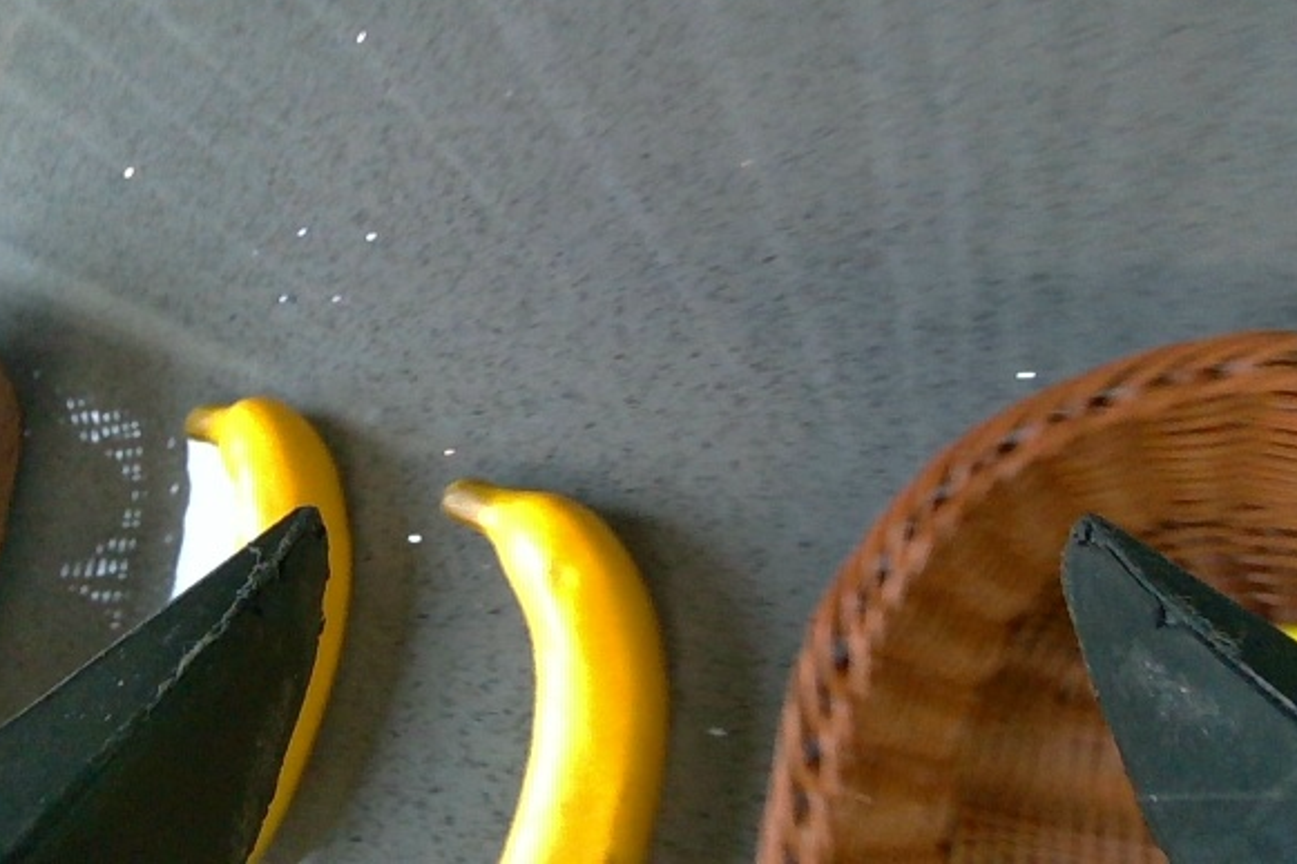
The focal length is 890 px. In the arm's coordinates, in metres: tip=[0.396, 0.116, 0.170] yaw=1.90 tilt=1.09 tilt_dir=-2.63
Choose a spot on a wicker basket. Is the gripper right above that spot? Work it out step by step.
Wicker basket: pixel (943, 735)
Where the gripper would land: (844, 711)
Gap right in the picture ≈ 0.022 m
Gap up in the picture ≈ -0.001 m
Picture right, in the arm's axes = (cos(yaw), sin(yaw)) = (cos(1.90), sin(1.90)) = (-0.323, 0.946)
Picture up, in the arm's axes = (-sin(yaw), cos(yaw)) = (-0.946, -0.323)
Move = gap right × picture right + gap up × picture up = 0.022 × (-0.323, 0.946) + (-0.001) × (-0.946, -0.323) = (-0.006, 0.021) m
Goal = tip + move = (0.396, 0.116) + (-0.006, 0.021) = (0.390, 0.137) m
Length of the move = √((-0.006)² + 0.021²) = 0.022 m
Lined up (within 0.02 m)? 0.022 ≥ 0.02, so no
